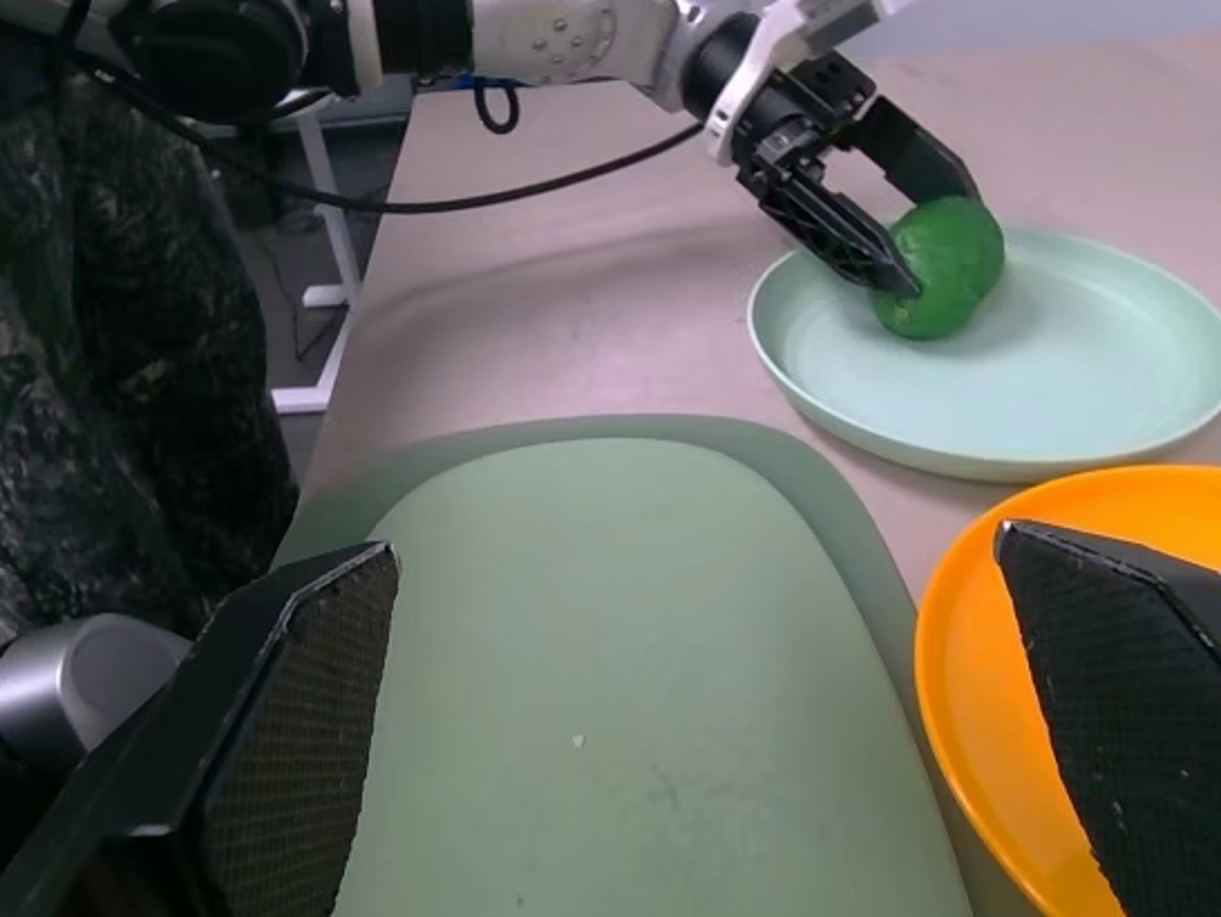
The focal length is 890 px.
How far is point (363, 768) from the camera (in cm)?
8.6
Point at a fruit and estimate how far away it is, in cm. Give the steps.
Pixel: (951, 235)
Opposite edges: (920, 339), (964, 198)
Size in pixels = sqrt((964 - 920)^2 + (339 - 198)^2) = 148 px
True size: about 6.5 cm
Depth = focal length * true size / size in pixels = 890 * 6.5 / 148 = 39.1 cm
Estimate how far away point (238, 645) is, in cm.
7.0
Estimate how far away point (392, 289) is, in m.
0.46
